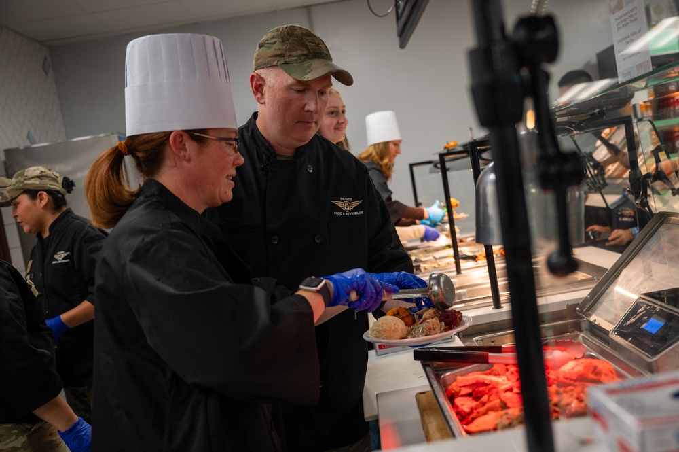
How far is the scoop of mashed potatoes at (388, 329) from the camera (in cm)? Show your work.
Edge pixels: (370, 328), (408, 330)
Actual size ≈ 11.1 cm
Apparent size = √((408 - 370)² + (330 - 328)²) = 38 px
Focal length ≈ 550 px
Depth = focal length · actual size / apparent size = 550 · 11.1 / 38 = 160.7 cm
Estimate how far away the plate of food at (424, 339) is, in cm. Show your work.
Edge pixels: (363, 339), (472, 323)
Actual size ≈ 31.5 cm
Apparent size = √((472 - 363)² + (339 - 323)²) = 110 px
Depth = focal length · actual size / apparent size = 550 · 31.5 / 110 = 157.5 cm
